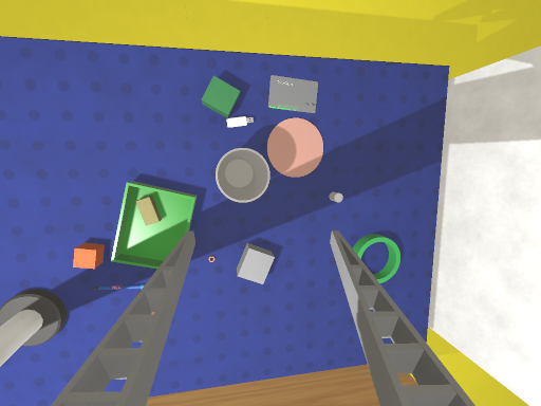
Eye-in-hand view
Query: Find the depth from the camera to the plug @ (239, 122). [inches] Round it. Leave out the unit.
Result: 18
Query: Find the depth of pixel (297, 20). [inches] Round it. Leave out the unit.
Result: 46
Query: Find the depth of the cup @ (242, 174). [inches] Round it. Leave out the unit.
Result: 19
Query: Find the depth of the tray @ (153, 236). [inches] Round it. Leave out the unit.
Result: 18
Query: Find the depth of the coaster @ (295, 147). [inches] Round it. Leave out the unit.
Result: 19
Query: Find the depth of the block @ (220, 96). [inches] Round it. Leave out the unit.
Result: 17
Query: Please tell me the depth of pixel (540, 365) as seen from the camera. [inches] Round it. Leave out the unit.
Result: 19
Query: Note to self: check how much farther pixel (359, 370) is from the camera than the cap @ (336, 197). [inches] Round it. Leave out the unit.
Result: 8
